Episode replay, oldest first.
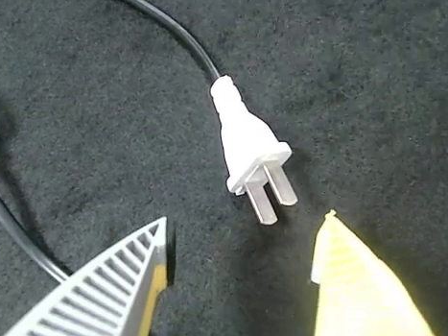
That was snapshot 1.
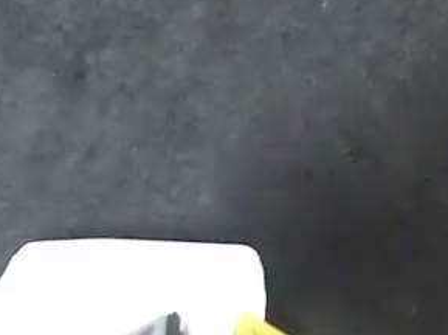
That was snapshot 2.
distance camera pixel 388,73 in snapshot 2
129 millimeters
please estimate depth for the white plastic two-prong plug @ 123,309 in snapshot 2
134 millimeters
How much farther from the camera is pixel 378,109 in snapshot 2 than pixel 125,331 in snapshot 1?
44 millimeters
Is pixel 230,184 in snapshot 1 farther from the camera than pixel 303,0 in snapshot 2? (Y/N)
Y
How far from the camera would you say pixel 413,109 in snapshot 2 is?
131 millimeters
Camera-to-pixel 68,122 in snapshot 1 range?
172 millimeters
